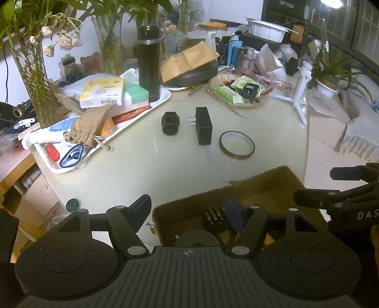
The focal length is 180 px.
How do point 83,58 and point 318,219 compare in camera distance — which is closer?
point 318,219

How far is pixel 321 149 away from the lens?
1103mm

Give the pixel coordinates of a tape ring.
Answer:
[237, 146]

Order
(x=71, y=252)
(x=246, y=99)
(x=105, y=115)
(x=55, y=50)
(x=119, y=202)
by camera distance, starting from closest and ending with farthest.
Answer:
(x=71, y=252) → (x=119, y=202) → (x=105, y=115) → (x=246, y=99) → (x=55, y=50)

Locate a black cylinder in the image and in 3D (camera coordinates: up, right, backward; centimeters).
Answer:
[170, 123], at (7.9, -3.9, -40.1)

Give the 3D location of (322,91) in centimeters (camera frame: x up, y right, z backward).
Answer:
(61.8, 125.7, -119.2)

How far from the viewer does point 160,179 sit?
0.341 metres

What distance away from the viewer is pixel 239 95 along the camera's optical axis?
0.535m

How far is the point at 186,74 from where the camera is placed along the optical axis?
533mm

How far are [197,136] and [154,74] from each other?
236 mm

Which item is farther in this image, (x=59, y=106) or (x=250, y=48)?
(x=250, y=48)

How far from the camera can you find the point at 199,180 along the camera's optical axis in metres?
0.345

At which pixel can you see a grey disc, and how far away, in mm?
[197,239], 199 mm

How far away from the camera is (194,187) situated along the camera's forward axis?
0.333 meters

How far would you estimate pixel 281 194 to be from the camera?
0.286m

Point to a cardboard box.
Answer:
[261,187]

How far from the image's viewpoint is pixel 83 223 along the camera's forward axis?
7.4 centimetres

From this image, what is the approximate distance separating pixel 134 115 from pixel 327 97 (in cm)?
167.5

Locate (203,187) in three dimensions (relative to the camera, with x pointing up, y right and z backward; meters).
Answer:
(-0.056, 0.030, -0.334)

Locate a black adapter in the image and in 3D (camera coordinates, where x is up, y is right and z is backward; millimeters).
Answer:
(204, 126), at (68, 35, -371)

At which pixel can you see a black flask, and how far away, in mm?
(148, 64), 441 mm

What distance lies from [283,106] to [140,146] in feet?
1.765

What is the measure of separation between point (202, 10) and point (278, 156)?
4.880 feet
